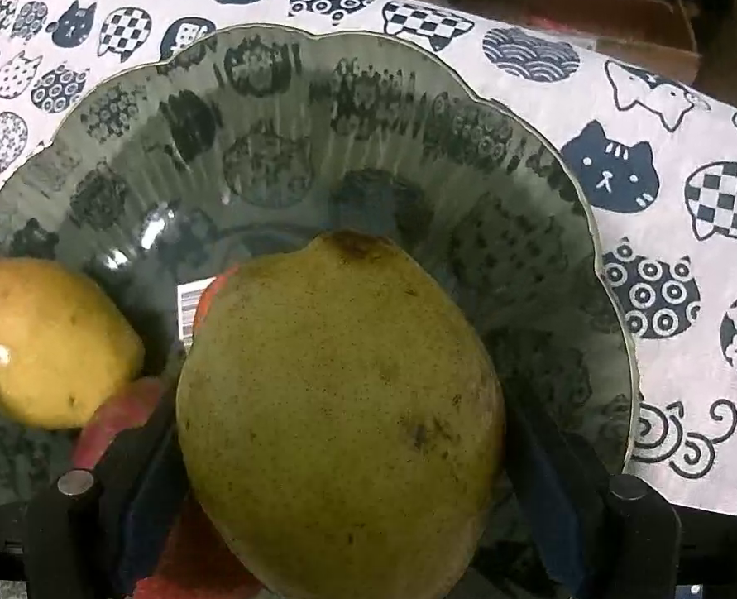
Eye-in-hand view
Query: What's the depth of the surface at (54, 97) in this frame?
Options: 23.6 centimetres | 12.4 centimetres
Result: 23.6 centimetres
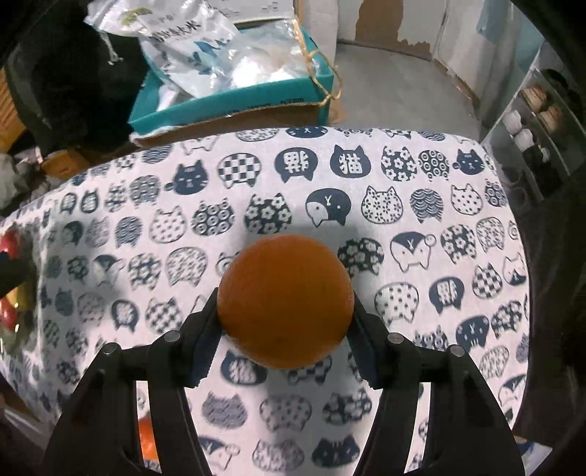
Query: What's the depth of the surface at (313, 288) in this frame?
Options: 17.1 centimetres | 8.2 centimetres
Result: 8.2 centimetres
